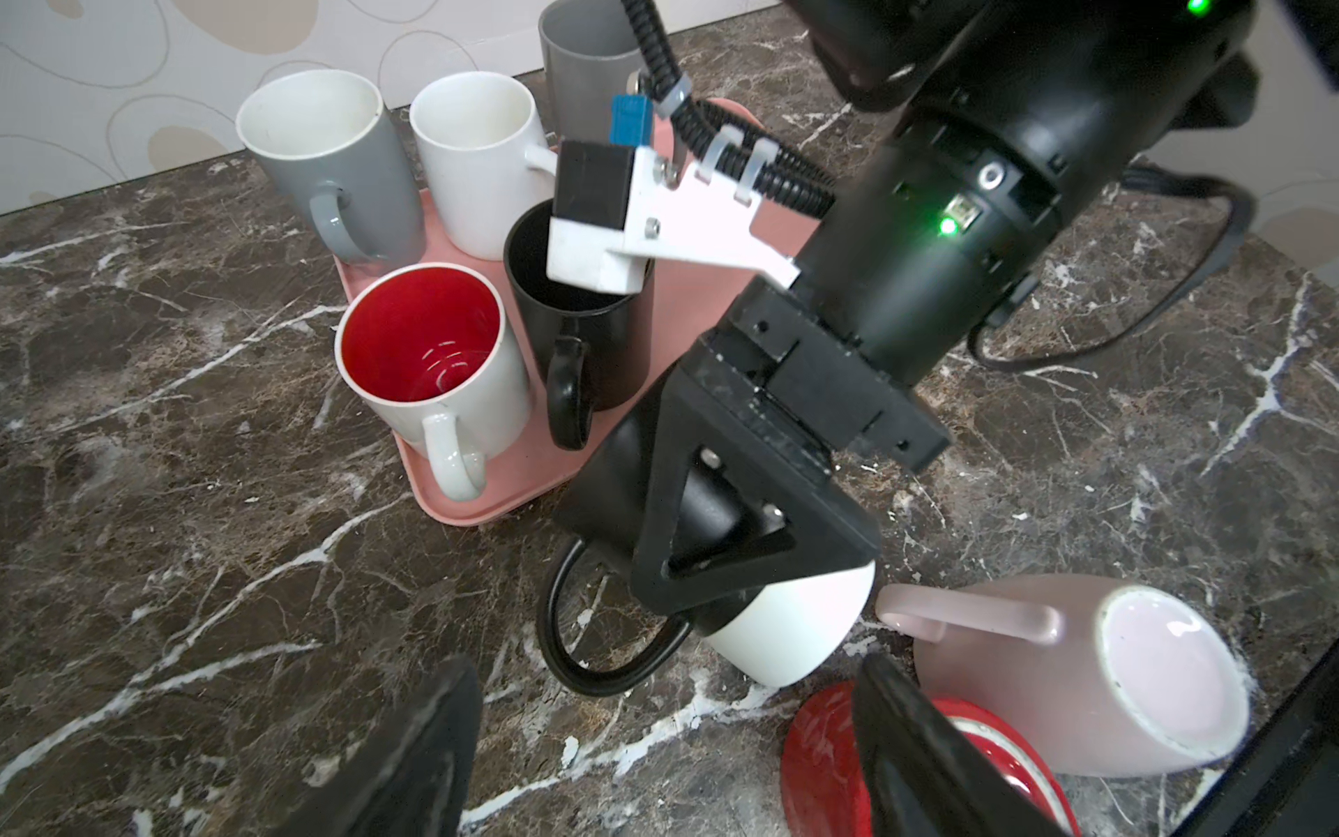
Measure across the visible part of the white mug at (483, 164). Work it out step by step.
Real size ≈ 8.2 cm
Endpoints: (428, 183), (546, 143)
Size in pixels = sqrt((546 - 428)^2 + (183 - 143)^2) = 125 px
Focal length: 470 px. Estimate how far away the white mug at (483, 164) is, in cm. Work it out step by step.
Distance = focal length * real size / size in pixels = 470 * 8.2 / 125 = 30.8 cm
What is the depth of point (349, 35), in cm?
42.6
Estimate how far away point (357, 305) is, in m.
0.244
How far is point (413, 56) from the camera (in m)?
0.462
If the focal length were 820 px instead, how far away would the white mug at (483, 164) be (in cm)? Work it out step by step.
Distance = focal length * real size / size in pixels = 820 * 8.2 / 125 = 53.8 cm
